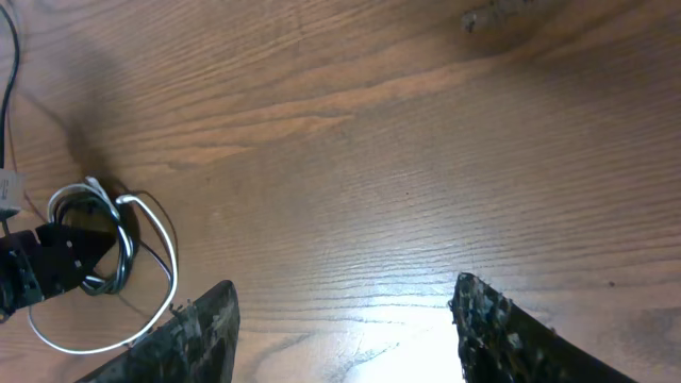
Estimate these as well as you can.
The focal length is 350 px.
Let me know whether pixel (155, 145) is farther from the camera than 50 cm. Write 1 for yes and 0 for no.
0
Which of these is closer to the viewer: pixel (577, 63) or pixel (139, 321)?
Pixel (577, 63).
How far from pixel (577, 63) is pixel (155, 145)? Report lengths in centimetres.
Around 38.4 cm.
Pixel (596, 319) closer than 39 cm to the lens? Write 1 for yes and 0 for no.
1
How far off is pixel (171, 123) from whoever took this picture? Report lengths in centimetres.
Around 35.9 cm.
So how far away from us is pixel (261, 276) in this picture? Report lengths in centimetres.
Around 33.1 cm.
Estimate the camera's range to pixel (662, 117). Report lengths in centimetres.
Around 21.9 cm.
